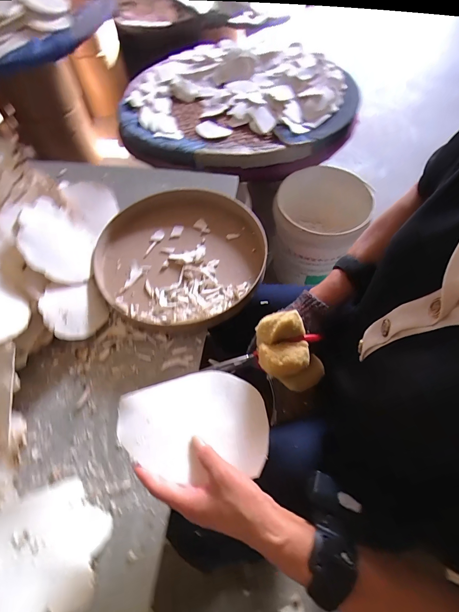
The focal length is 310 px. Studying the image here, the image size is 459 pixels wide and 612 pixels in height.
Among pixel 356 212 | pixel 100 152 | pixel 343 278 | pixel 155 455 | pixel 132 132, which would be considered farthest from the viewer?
pixel 100 152

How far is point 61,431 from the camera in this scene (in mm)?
451

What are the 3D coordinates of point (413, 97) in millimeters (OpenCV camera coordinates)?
(930, -1055, 1559)

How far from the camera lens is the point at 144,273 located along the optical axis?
0.563 metres

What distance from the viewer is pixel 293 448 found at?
1.530 feet

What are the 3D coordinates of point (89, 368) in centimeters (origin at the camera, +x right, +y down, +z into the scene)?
(-22.1, 9.9, 48.7)

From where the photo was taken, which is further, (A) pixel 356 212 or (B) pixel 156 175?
(A) pixel 356 212

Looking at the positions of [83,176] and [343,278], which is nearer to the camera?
[343,278]

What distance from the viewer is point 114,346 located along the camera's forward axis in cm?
51.1

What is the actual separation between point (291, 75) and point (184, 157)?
46.9cm

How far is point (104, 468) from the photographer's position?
16.68 inches

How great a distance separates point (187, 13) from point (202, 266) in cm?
94.8

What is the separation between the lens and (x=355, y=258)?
15.86 inches

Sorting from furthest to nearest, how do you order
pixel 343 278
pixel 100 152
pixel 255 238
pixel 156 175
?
pixel 100 152
pixel 156 175
pixel 255 238
pixel 343 278

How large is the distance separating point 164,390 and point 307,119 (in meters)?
0.936

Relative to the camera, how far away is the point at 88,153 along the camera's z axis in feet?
4.572

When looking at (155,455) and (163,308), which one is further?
(163,308)

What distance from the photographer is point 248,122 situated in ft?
3.068

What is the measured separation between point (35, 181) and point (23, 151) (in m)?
1.049

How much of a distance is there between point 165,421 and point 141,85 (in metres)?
1.058

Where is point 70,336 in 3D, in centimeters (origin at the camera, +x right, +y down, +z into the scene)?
(-25.1, 4.8, 48.6)

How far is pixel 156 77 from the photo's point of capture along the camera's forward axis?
0.960 metres

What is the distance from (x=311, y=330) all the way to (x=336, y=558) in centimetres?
22.9
